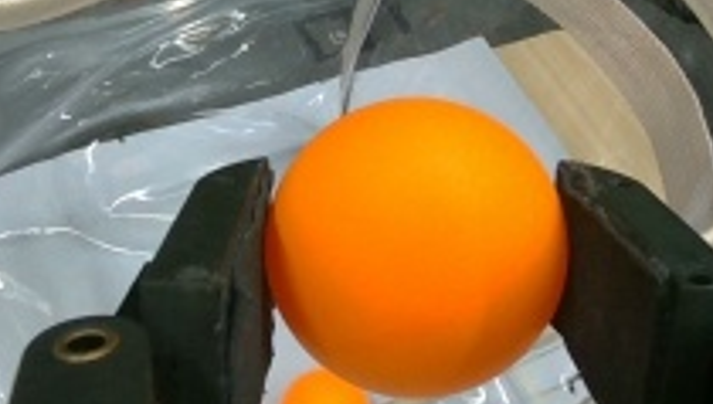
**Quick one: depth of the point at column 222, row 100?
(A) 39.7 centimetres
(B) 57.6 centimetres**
(A) 39.7 centimetres

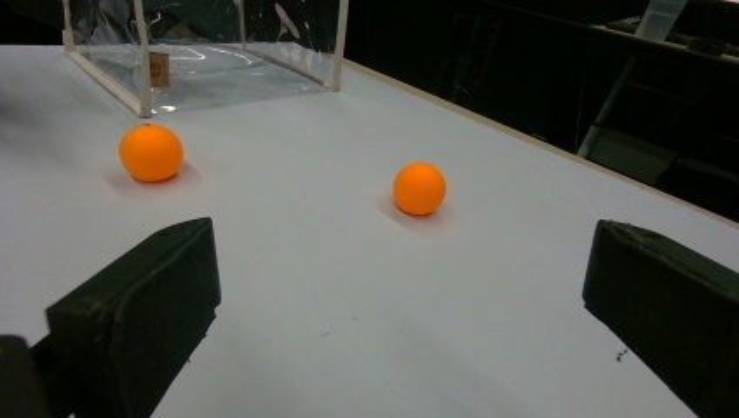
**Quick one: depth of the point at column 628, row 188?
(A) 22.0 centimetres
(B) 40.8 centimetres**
(B) 40.8 centimetres

